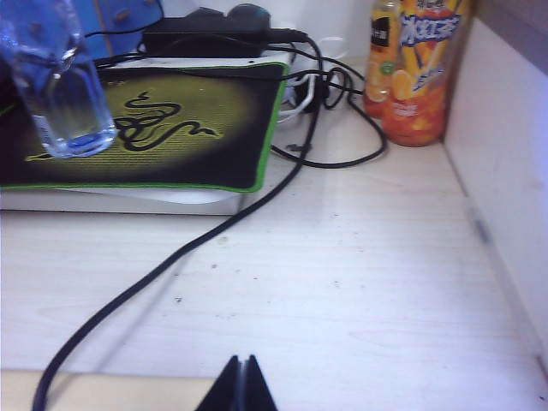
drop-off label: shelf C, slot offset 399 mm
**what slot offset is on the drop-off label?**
399 mm

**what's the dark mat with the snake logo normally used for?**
It's a mouse pad, used as a smooth surface for moving a computer mouse.

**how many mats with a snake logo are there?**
Just one

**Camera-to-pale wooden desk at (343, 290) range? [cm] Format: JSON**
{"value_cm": 27.6}

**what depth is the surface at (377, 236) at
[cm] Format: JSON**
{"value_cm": 31.8}

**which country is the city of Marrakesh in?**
Marrakesh is in Morocco.

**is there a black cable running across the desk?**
Yes, there is

